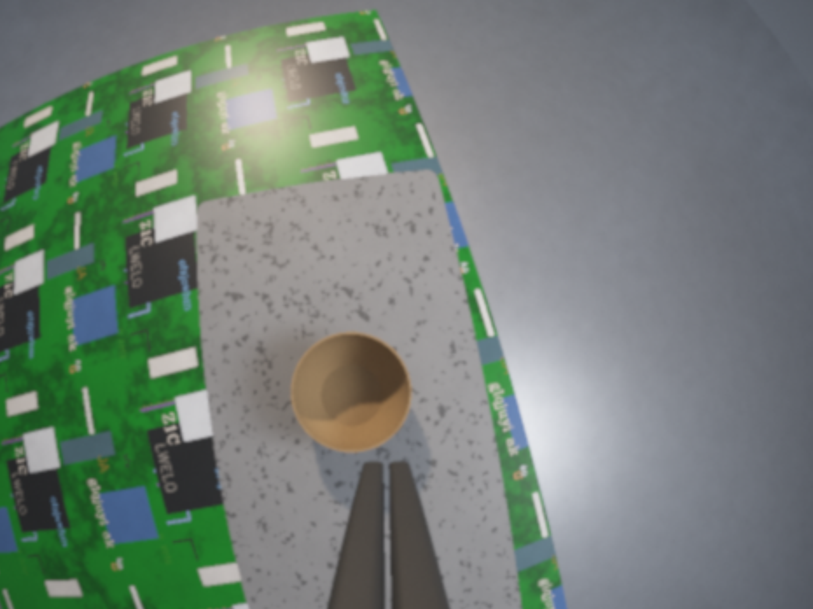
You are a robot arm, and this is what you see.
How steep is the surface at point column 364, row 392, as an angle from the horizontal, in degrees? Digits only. 0
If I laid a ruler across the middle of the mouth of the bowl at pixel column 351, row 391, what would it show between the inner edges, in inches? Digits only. 4.2
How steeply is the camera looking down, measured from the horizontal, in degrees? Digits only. 73
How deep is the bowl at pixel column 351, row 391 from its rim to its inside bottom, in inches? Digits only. 2.0
